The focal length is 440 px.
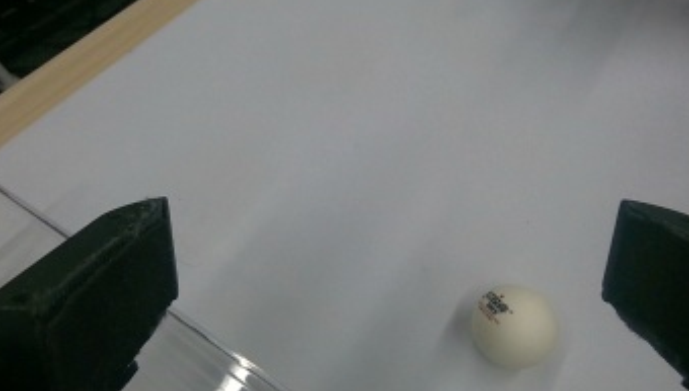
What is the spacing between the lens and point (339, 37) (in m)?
0.386

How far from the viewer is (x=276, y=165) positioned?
311 millimetres

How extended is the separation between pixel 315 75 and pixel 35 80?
27.4 centimetres

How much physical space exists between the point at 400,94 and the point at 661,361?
0.767 ft

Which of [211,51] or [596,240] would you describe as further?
[211,51]

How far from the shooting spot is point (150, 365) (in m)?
0.239

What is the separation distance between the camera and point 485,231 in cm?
26.9

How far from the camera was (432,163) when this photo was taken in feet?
0.989

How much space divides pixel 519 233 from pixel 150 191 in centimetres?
24.6

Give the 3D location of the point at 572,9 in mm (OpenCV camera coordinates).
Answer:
(205, -167, 384)

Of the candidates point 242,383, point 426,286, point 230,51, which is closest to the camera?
point 242,383

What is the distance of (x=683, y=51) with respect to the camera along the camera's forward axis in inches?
13.54

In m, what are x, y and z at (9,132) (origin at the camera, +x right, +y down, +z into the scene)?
(-0.287, -0.054, 0.373)

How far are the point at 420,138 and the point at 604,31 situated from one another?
0.201m

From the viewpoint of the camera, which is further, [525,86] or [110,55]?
[110,55]

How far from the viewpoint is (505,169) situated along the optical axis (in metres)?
0.294

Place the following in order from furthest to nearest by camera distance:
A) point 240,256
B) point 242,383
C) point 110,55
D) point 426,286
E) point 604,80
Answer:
point 110,55 → point 604,80 → point 240,256 → point 426,286 → point 242,383

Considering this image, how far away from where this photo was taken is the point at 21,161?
0.331 m

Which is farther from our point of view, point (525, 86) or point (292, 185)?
point (525, 86)

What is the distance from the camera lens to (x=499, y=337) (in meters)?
0.201

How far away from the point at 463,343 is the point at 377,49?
0.249 meters

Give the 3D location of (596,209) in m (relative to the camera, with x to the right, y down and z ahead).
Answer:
(0.158, 0.009, 0.272)

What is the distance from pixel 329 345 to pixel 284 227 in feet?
0.262
